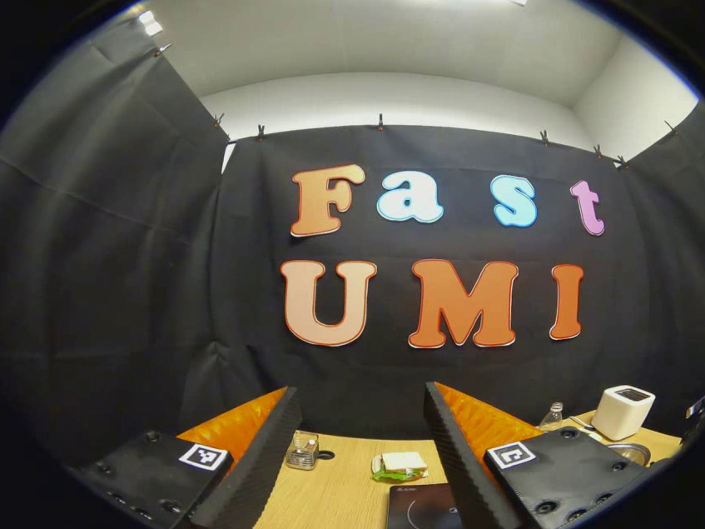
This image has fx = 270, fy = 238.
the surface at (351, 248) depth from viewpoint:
0.86 m
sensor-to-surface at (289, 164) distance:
1.02 m
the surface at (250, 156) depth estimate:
1.02 m
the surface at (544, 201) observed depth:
0.81 m
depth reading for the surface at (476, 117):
1.83 m
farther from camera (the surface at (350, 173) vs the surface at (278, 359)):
the surface at (350, 173)
